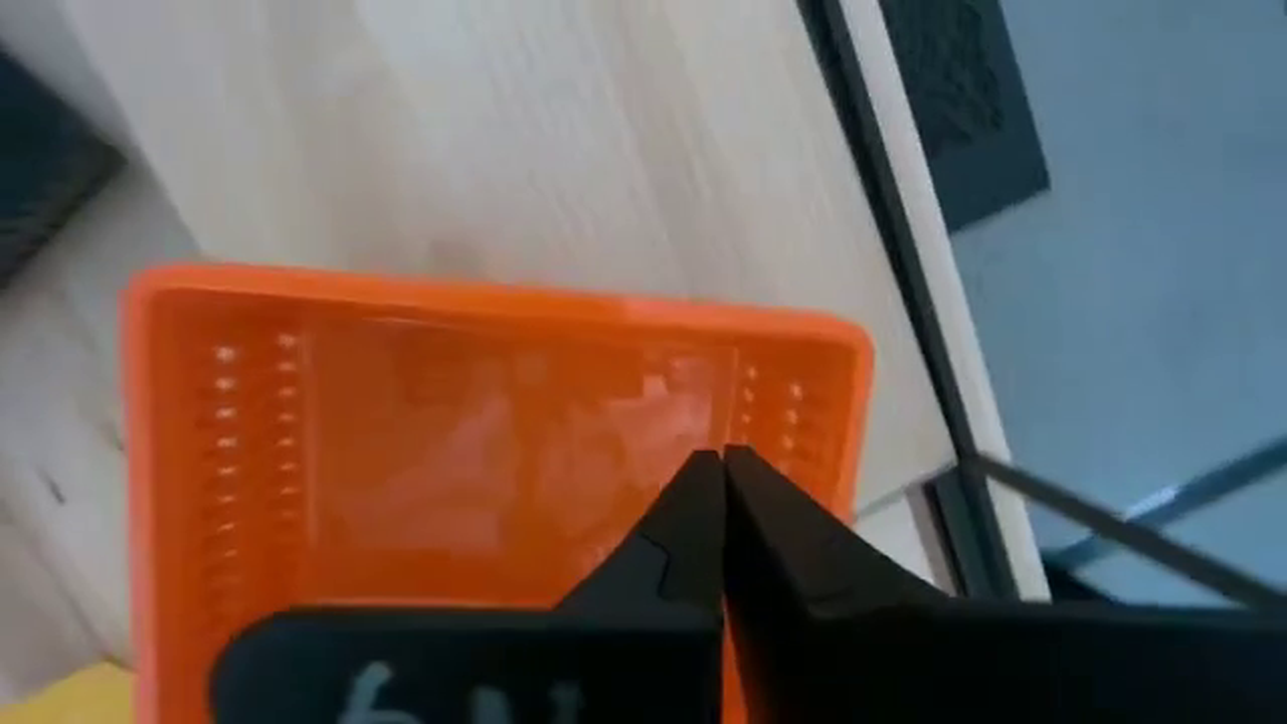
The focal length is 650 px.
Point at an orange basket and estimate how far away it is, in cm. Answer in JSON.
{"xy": [413, 441], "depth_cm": 19.5}
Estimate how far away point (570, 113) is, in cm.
19.4
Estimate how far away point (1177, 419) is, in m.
1.328
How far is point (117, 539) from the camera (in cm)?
23.5
